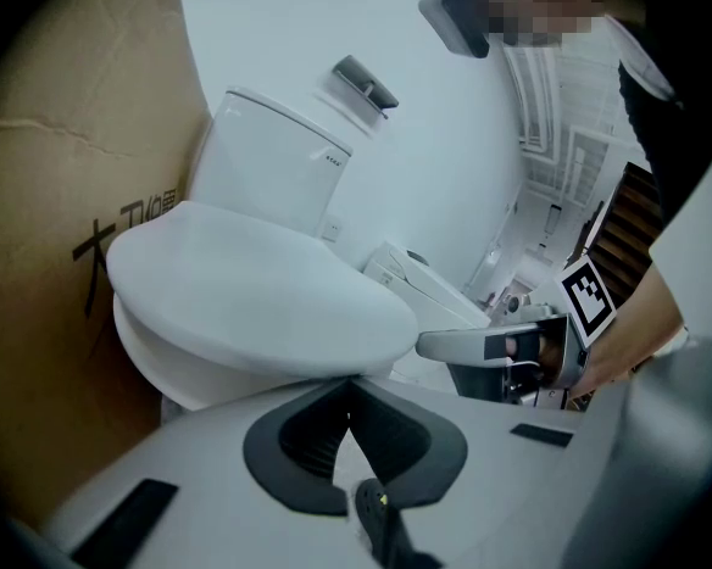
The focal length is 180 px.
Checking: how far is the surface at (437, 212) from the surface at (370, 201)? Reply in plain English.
It comes to 0.630 m.

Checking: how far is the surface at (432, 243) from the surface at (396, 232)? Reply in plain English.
It comes to 0.452 m.

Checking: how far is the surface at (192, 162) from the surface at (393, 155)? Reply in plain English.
It comes to 0.843 m.

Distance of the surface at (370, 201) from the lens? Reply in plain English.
0.870 m from the camera.

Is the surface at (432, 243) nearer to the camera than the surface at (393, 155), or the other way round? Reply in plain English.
The nearer one is the surface at (393, 155).

